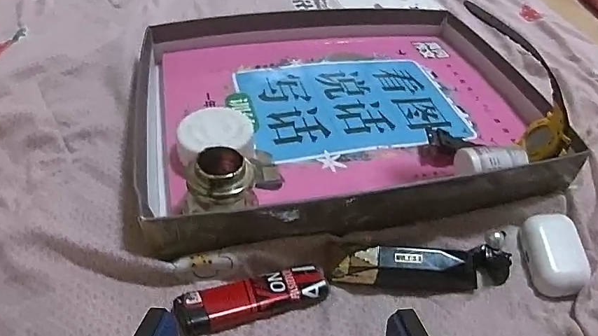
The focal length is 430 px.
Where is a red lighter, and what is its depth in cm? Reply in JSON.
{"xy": [251, 304], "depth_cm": 20.8}
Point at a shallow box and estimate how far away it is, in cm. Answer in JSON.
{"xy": [363, 215], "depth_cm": 23.5}
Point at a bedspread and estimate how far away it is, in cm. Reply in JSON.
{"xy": [11, 160], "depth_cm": 26.4}
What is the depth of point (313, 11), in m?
0.373
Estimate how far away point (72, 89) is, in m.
0.320
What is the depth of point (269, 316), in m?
0.211
